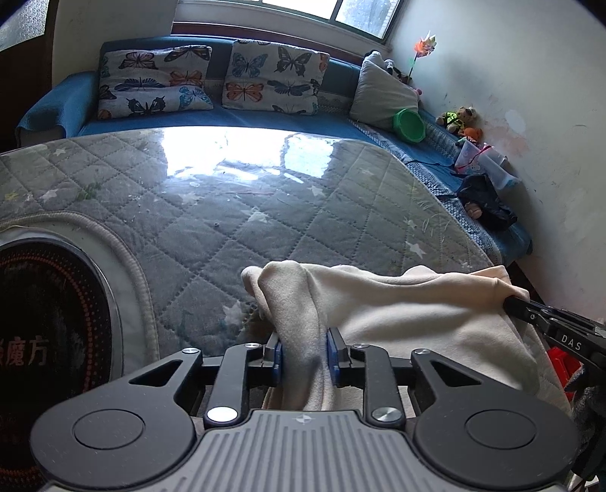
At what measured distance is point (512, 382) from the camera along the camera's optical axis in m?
0.18

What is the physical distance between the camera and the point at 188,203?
0.27 metres

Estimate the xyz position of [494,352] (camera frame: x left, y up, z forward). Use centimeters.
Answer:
(-15.4, -7.0, 18.3)

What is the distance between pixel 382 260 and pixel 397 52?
2.88 metres

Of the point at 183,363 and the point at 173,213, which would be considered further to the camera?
the point at 173,213

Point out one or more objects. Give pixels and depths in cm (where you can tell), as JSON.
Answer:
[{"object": "quilted table", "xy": [264, 212], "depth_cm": 29.2}, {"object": "round dark inset", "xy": [49, 321]}]

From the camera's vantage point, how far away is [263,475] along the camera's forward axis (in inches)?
1.70

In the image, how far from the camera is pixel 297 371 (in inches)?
5.22

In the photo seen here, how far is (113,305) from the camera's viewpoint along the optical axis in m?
0.18

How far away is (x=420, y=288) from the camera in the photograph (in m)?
0.21

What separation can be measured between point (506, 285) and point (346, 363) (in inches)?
7.99

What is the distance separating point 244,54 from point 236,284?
1582 mm

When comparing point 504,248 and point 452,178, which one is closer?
point 504,248

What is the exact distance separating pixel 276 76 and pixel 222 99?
343 mm

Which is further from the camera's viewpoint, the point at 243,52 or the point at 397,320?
the point at 243,52

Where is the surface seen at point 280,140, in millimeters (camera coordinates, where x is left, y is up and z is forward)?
(39, 202, 422)

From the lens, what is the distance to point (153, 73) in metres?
1.02

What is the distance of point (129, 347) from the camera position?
0.16m
